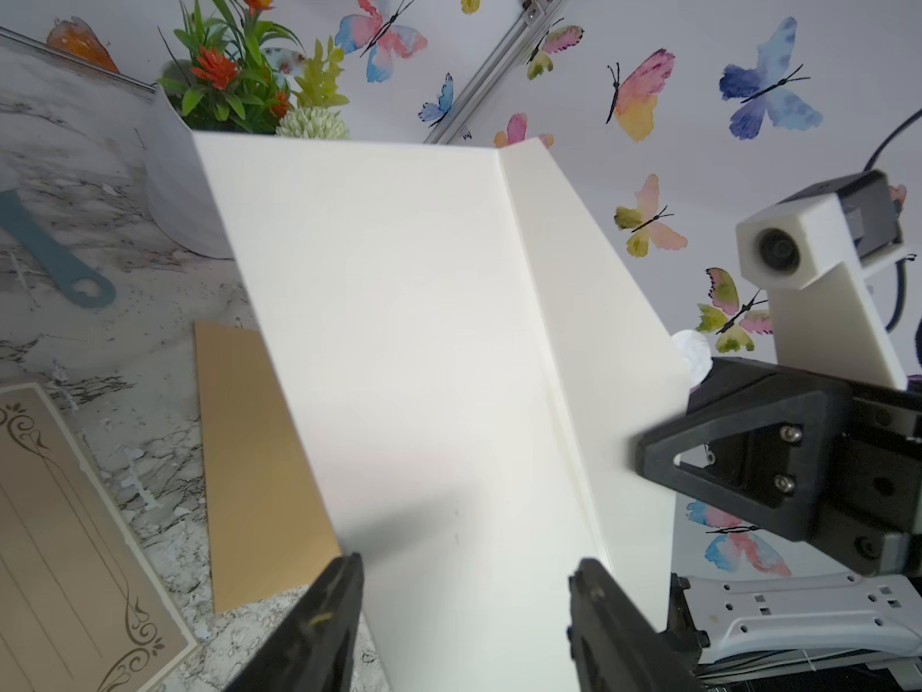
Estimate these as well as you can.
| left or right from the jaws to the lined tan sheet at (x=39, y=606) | left |
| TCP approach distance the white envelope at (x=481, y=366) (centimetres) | 5 |
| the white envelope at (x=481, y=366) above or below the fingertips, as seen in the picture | above |
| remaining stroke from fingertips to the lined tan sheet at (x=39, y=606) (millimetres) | 63 |
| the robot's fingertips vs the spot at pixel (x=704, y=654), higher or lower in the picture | higher |
